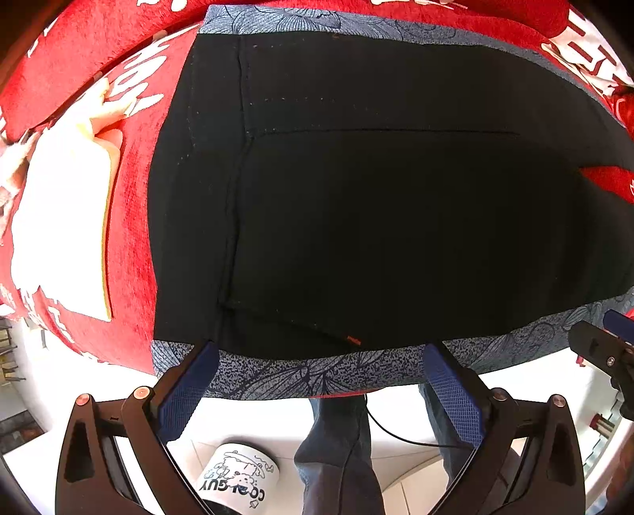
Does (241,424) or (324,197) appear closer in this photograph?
(324,197)

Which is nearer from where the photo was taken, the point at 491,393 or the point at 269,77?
the point at 491,393

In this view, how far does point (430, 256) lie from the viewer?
6.98 inches

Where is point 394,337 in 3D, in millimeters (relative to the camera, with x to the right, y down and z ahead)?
(58, 52, 176)

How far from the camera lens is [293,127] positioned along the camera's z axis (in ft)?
0.593

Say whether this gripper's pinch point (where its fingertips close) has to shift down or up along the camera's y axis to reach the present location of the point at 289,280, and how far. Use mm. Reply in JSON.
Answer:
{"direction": "up", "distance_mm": 26}

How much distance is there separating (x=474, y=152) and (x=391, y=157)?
0.081 meters

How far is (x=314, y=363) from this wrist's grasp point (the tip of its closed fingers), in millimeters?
58

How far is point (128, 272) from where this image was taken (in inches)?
7.79

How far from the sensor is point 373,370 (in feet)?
0.569

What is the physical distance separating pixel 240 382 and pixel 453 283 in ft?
0.617

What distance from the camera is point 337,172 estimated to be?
180 millimetres

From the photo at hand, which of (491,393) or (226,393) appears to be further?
(226,393)

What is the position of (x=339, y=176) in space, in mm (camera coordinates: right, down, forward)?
(16, -72, 180)

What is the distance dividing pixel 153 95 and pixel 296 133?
0.224 meters

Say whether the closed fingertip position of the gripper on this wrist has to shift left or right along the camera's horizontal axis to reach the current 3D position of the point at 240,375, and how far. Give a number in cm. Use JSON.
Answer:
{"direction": "left", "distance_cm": 6.2}

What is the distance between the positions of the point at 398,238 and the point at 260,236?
106 millimetres

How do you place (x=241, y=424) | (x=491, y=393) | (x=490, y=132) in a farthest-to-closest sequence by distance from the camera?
(x=241, y=424)
(x=490, y=132)
(x=491, y=393)

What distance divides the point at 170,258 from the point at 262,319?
9.7 centimetres

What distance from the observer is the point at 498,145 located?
158 mm

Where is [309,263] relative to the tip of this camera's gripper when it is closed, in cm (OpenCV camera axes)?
(-0.7, -3.9, 5.1)

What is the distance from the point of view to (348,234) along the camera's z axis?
0.593ft

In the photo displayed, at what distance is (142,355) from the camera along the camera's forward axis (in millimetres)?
223

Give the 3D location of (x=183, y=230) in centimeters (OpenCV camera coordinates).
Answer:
(-11.4, -3.2, 18.3)

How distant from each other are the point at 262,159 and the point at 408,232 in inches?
5.12

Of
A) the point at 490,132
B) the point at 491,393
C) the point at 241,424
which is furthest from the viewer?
the point at 241,424

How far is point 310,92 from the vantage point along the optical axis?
180 millimetres
